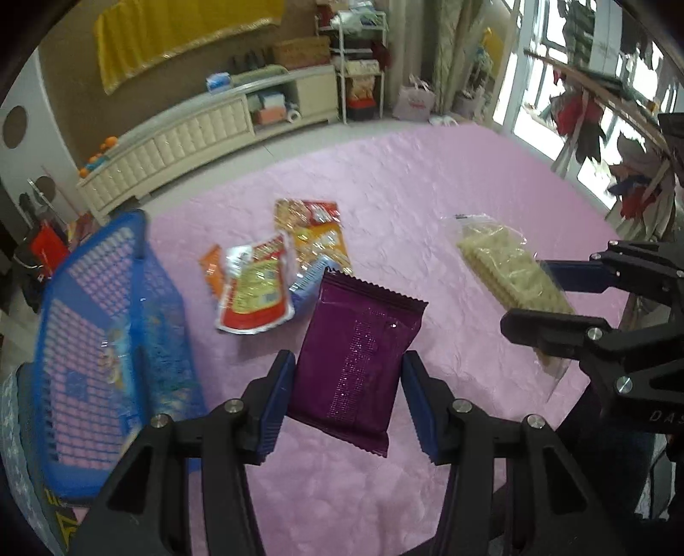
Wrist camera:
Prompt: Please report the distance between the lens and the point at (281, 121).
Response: That's 52.6 inches.

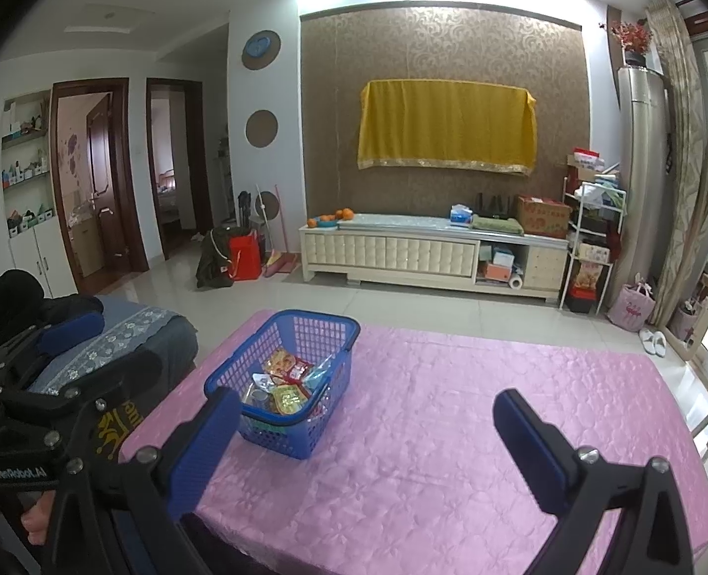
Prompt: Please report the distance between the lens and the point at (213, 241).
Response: That's 72.2 inches.

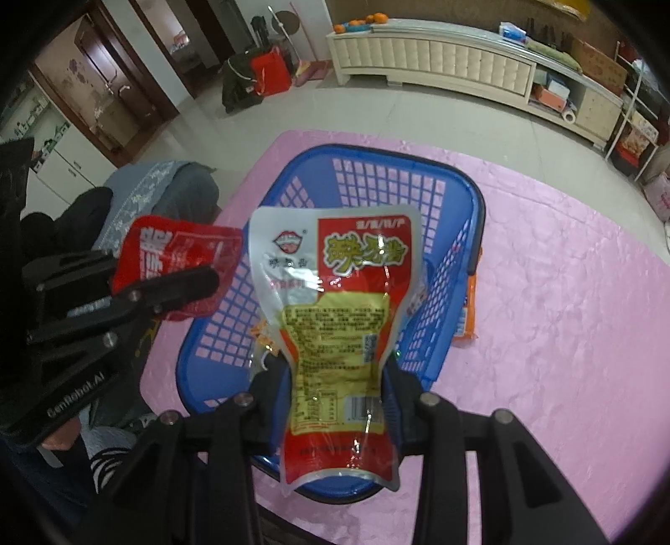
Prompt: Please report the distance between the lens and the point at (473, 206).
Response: That's 6.2 inches.

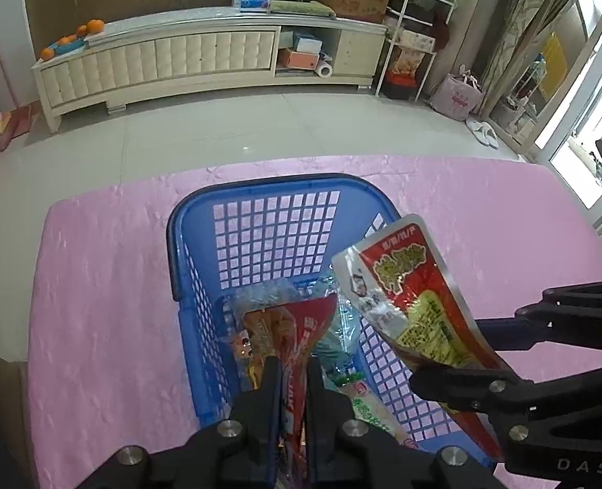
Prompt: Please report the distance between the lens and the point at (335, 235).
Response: That's 11.4 inches.

